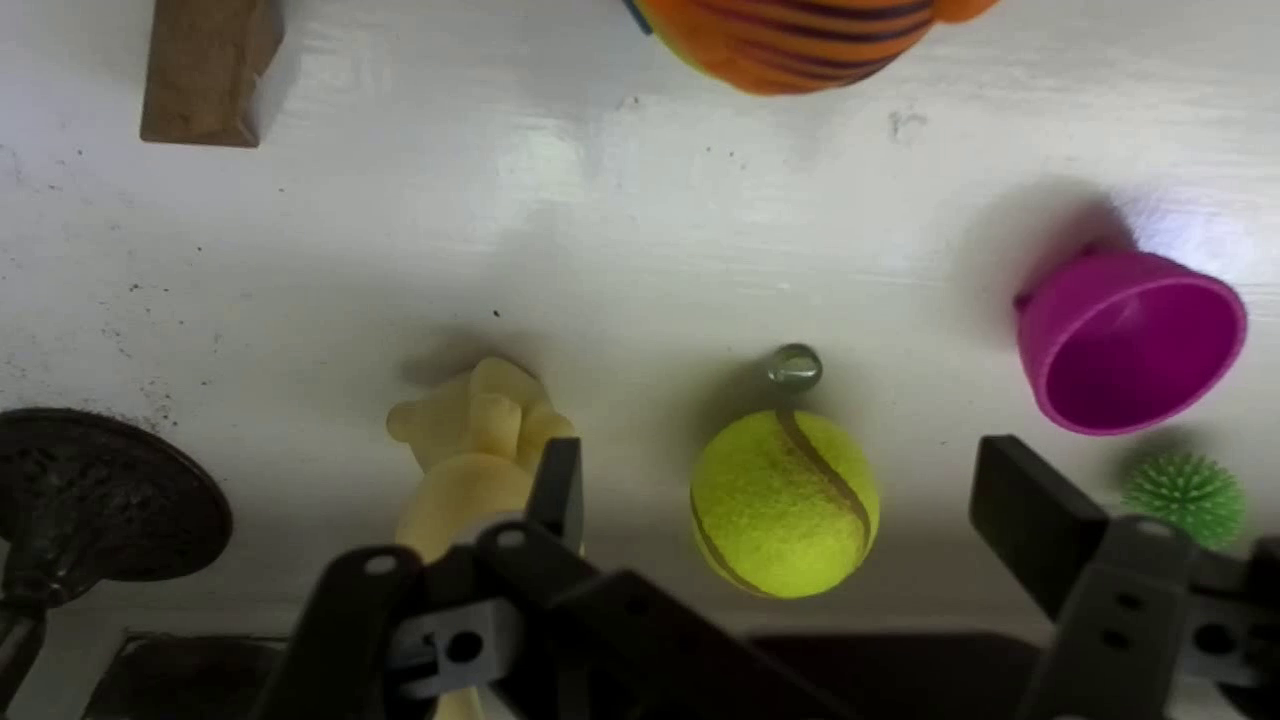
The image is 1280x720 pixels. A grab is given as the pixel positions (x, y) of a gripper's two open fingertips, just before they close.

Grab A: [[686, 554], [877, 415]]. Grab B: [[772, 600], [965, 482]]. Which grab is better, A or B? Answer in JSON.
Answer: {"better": "A", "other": "misses"}

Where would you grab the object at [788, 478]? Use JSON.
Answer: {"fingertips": [[661, 482], [900, 493]]}

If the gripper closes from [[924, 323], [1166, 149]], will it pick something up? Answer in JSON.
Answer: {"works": false, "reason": "slips"}

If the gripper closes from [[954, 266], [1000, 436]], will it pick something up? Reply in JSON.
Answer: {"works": false, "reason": "slips"}

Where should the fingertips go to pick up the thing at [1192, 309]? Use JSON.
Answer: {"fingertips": [[986, 388], [1221, 228]]}

